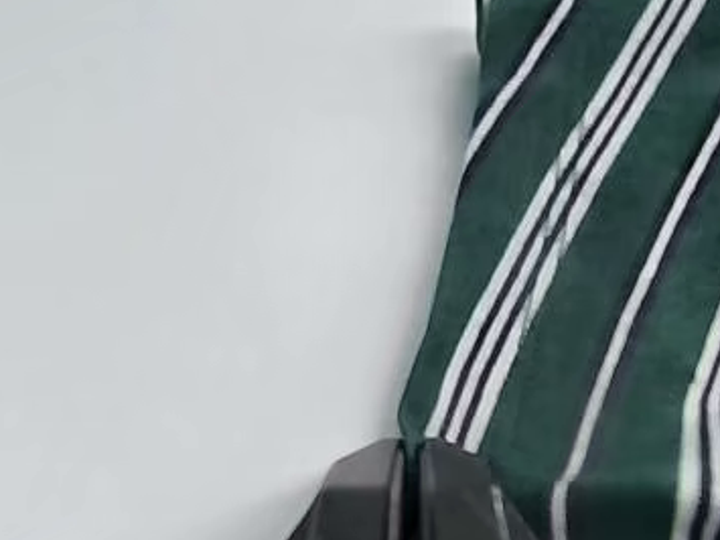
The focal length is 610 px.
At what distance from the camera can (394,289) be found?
0.407 feet

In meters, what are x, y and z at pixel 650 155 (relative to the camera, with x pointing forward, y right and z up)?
(0.120, 0.055, 0.021)

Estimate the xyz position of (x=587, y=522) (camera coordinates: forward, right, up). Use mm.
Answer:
(84, 33, -37)

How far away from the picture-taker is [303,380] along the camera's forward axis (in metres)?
0.11

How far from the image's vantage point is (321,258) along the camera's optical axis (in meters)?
0.12

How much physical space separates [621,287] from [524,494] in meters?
0.04

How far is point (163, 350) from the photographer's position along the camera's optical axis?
0.11 meters

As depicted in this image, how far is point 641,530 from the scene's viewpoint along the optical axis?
0.08 meters

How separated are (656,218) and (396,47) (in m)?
0.08

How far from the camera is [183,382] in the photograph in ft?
0.35

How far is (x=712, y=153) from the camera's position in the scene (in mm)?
119

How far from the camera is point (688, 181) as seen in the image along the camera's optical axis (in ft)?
0.38

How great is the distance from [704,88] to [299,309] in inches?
3.52

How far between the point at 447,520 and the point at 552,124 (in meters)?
0.09

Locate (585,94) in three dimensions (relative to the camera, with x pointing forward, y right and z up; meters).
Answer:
(0.127, 0.044, 0.033)

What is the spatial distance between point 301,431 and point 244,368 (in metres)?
0.02

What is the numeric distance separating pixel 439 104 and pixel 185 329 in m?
0.08

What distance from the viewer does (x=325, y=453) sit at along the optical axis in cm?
10.3
